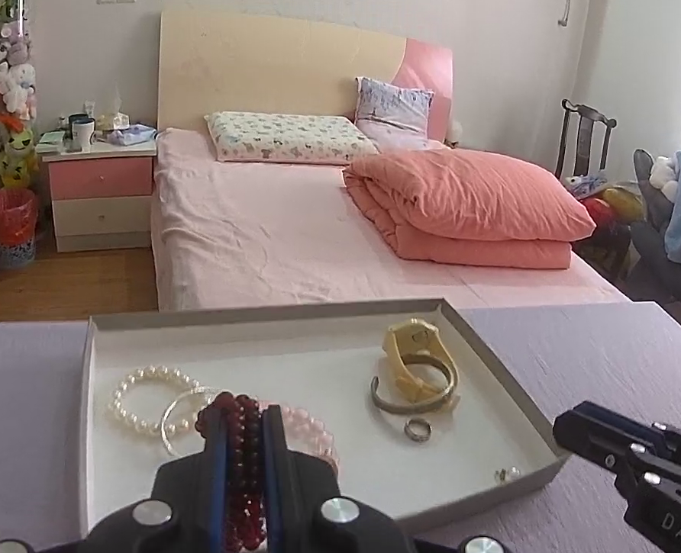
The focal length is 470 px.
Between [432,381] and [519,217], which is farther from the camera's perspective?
[519,217]

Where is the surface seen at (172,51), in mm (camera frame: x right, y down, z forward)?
(-684, -1003, 1790)

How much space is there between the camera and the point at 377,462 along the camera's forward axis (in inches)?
12.21

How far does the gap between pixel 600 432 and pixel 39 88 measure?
2260 mm

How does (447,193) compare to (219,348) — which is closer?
(219,348)

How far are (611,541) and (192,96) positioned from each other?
2104 mm

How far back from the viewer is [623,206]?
202.1 centimetres

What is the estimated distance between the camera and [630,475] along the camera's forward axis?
146mm

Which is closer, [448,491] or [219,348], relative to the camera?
[448,491]

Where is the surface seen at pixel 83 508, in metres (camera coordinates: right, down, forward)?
(-0.131, 0.123, 0.198)

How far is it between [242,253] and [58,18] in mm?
1493

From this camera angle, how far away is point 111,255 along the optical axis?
71.01 inches

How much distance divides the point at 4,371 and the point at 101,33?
195.1 centimetres

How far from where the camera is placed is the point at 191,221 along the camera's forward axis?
125.7 centimetres

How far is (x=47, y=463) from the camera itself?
0.795 feet

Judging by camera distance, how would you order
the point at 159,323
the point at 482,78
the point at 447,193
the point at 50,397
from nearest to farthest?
the point at 50,397, the point at 159,323, the point at 447,193, the point at 482,78

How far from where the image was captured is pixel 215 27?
1.815 metres

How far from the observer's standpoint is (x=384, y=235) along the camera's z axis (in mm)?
1389

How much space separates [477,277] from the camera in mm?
1303

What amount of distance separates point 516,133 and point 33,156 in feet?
8.874

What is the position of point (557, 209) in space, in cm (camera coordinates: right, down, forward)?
(68.6, -21.3, 134.5)

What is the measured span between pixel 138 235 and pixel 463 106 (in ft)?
6.249

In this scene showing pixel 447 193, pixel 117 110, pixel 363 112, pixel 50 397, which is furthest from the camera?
pixel 363 112
